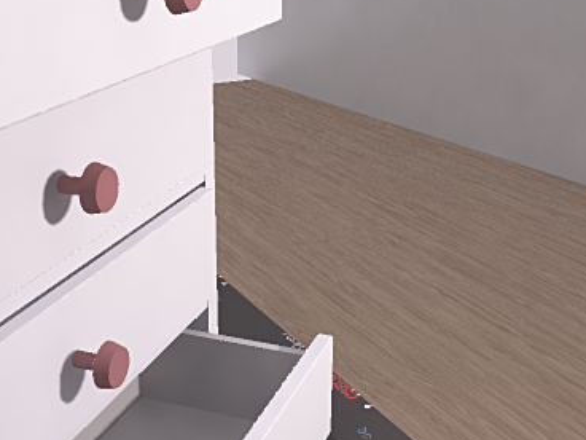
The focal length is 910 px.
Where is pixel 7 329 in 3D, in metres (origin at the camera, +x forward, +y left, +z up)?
(0.456, 0.146, -0.056)

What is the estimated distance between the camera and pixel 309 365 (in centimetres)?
64.0

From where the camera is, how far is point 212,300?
0.730m

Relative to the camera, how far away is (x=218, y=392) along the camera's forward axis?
0.724 meters

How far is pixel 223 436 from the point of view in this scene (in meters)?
0.701

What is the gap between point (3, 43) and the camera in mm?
333

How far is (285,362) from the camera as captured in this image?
0.693 metres

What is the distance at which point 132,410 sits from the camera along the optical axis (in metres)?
0.732

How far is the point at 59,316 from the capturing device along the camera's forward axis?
49.1 cm

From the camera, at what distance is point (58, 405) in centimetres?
50.1
